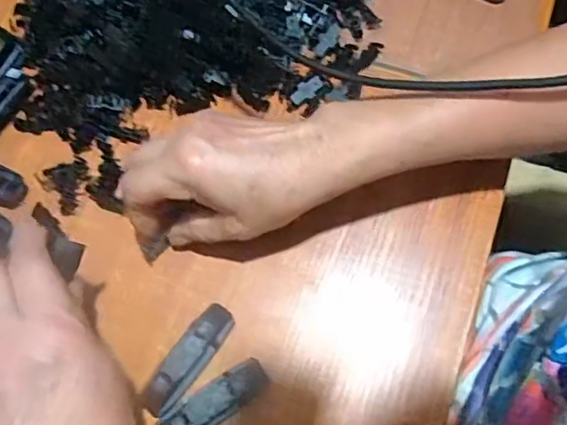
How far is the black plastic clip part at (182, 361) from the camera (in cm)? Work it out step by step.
Opposite edges: (226, 308), (147, 410)
True size ≈ 7.9 cm
Size in pixels = √((226 - 147)² + (410 - 308)²) = 129 px
Focal length ≈ 570 px
Distance from the camera = focal length · true size / size in pixels = 570 · 7.9 / 129 = 34.9 cm
